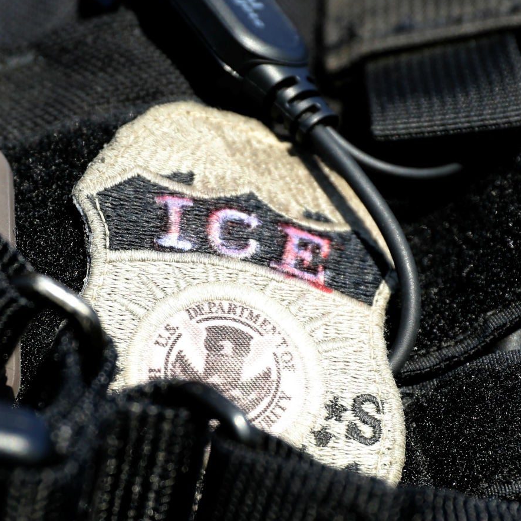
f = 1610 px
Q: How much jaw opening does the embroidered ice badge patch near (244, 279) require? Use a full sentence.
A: Width-wise, the embroidered ice badge patch near (244, 279) comes in at 6.4 cm.
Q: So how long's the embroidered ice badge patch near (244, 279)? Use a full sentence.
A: The maximum extent of the embroidered ice badge patch near (244, 279) is roughly 9.3 cm.
